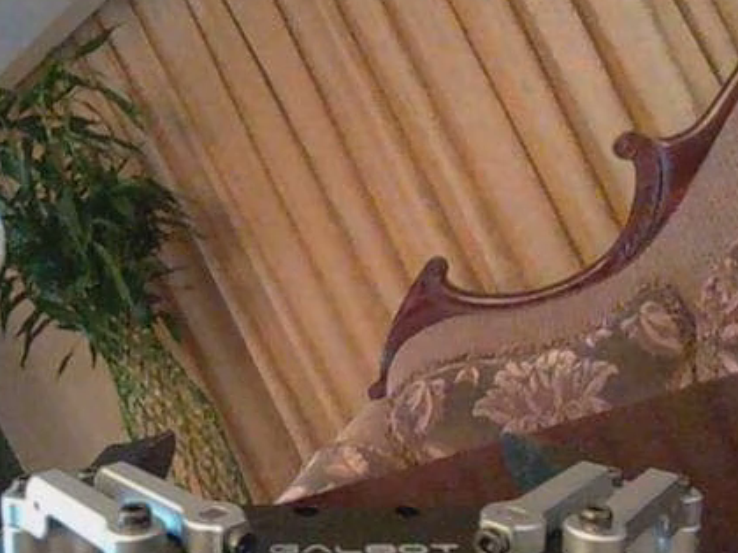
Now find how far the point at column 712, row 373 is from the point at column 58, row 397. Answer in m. 2.460
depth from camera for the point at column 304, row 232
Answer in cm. 261.8
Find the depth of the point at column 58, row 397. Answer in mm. 2802
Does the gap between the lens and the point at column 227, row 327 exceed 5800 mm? no
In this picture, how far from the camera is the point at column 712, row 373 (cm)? 135.5
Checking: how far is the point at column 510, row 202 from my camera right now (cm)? 228.6
